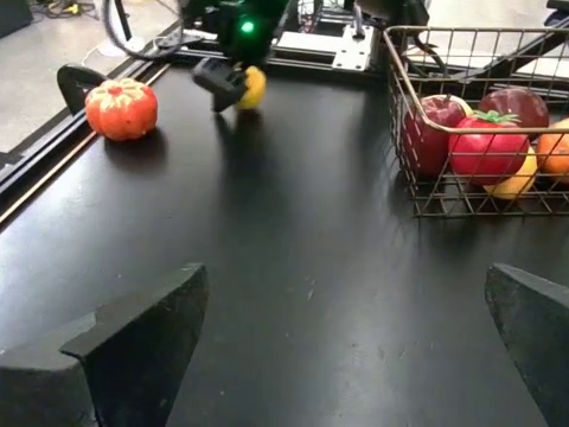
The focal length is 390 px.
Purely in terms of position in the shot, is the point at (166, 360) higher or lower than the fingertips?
The point at (166, 360) is lower in the shot.
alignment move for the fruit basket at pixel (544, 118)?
24.4 cm to the right and 1.4 cm up, roughly.
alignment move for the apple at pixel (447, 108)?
12.0 cm to the right and 2.7 cm up, roughly.
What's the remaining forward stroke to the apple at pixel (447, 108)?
Roughly 30.3 cm.
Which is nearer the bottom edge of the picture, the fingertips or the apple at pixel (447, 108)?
The fingertips are closer to the bottom edge than the apple at pixel (447, 108).
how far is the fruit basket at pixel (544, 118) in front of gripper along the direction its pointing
About 34.4 cm.
